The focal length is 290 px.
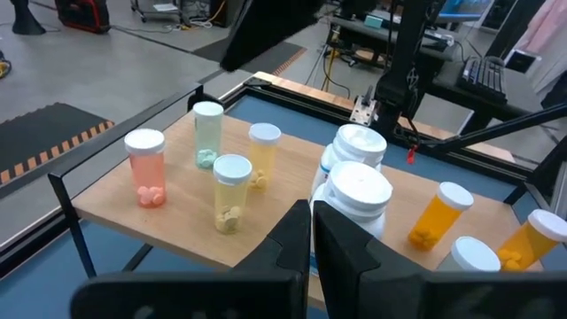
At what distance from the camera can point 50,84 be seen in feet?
7.280

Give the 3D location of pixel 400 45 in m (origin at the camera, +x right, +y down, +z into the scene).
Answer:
(0.221, -0.226, 0.553)

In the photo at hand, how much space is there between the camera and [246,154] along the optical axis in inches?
12.12

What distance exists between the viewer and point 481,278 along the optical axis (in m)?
0.035

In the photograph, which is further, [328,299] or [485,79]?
[485,79]

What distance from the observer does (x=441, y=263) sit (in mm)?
196

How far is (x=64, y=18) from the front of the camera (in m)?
3.071

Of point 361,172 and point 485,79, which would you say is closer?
point 361,172

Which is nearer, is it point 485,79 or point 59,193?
point 59,193

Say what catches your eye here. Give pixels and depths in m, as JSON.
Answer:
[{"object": "pink bottle", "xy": [146, 167], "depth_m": 0.209}]

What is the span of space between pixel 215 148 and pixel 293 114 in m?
0.463

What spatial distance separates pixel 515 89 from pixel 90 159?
128.0 centimetres

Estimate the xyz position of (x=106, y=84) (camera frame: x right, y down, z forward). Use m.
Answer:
(-1.486, -0.642, 2.356)

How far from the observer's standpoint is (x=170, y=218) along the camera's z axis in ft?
0.735

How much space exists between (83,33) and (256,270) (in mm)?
4011

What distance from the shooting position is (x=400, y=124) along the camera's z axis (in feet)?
2.329

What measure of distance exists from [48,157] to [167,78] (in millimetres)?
1268

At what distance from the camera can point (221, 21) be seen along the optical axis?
4070mm
